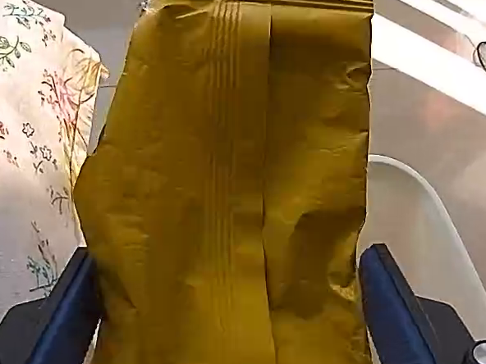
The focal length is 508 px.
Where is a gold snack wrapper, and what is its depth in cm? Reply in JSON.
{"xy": [234, 197], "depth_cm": 10.8}
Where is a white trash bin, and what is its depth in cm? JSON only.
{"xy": [439, 238], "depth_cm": 29.4}
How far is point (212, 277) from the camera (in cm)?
10.3
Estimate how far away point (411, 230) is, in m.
0.315
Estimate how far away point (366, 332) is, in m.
0.103
